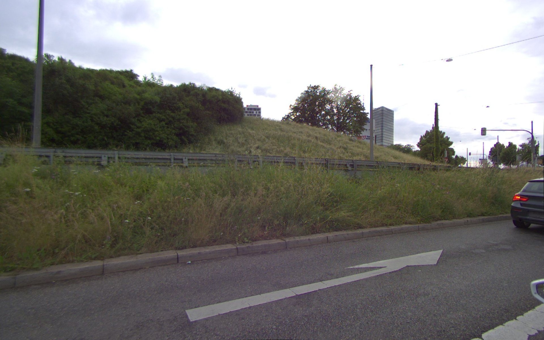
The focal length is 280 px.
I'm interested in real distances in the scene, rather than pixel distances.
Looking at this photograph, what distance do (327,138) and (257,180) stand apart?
31598mm

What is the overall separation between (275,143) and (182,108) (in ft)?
31.9

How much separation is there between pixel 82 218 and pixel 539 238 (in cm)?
975

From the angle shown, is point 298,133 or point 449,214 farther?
point 298,133

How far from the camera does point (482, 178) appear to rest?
1047cm

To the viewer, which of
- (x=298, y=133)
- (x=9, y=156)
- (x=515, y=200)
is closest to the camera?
(x=9, y=156)

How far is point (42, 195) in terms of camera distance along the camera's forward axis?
471 cm

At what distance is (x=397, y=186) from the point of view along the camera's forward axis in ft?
27.5

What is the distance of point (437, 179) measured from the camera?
9.93m

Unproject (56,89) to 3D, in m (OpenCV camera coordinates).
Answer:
(-14.07, -5.14, 18.01)

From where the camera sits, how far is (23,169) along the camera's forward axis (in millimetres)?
5292

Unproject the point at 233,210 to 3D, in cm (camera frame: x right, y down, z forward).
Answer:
(-83, 76, 570)

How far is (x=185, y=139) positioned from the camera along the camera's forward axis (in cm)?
2414

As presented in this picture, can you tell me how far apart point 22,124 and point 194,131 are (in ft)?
38.8

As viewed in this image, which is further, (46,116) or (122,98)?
(122,98)

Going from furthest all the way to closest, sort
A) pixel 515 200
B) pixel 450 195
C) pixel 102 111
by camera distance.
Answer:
pixel 102 111, pixel 450 195, pixel 515 200

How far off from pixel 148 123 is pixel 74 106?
16.3ft

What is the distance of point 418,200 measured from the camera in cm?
806

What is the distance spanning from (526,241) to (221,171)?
7.02 metres

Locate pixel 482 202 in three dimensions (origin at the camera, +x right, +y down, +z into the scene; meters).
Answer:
(7.01, 0.97, 9.36)

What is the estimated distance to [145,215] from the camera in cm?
525

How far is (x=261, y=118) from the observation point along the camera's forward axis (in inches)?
1558

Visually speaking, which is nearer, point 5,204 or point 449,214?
point 5,204
